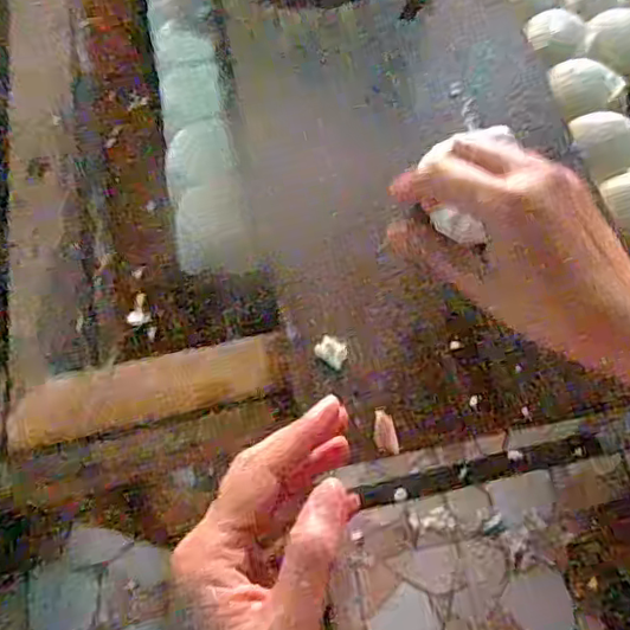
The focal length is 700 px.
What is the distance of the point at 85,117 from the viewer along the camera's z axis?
0.54 m

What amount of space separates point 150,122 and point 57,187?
0.10 metres

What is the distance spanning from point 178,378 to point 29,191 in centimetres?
17.9

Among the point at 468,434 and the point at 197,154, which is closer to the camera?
the point at 468,434

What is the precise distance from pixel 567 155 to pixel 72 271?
0.35m

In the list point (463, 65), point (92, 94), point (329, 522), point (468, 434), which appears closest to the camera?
point (329, 522)

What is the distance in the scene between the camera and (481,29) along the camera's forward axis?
49.6 centimetres

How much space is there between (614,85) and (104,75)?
1.342 feet

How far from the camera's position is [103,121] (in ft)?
1.78

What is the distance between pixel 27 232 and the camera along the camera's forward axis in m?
0.48

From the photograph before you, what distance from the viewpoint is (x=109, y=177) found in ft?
1.72

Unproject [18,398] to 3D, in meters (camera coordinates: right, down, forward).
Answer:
(-0.178, 0.048, 0.440)

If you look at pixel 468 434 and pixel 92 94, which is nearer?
pixel 468 434

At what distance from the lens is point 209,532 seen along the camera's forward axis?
286 millimetres

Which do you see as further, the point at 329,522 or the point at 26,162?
the point at 26,162

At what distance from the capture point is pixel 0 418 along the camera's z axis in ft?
1.42

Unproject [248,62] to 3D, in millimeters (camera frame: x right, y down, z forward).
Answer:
(-52, -194, 517)

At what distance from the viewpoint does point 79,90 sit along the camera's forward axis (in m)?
0.55

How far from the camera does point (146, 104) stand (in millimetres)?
564

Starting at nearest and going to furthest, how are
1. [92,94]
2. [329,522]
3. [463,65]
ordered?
[329,522] < [463,65] < [92,94]

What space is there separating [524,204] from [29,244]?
1.105 feet

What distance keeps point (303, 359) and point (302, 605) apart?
0.538 ft

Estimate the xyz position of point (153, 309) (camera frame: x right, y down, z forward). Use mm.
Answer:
(-112, -5, 493)
